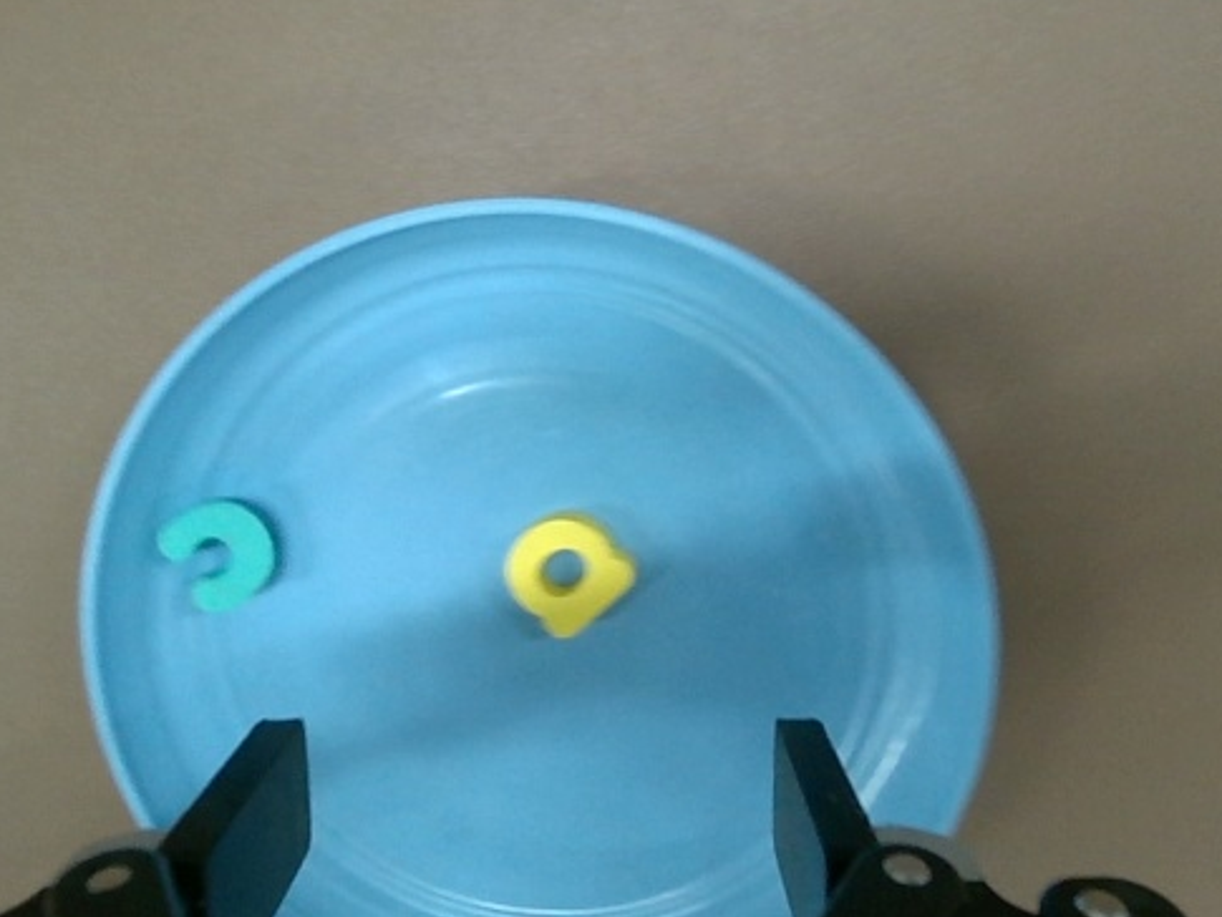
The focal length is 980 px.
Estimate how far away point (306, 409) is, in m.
0.22
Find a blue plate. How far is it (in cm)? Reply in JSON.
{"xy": [540, 804], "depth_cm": 23.3}
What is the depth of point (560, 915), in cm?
23.4
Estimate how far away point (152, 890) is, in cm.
10.6
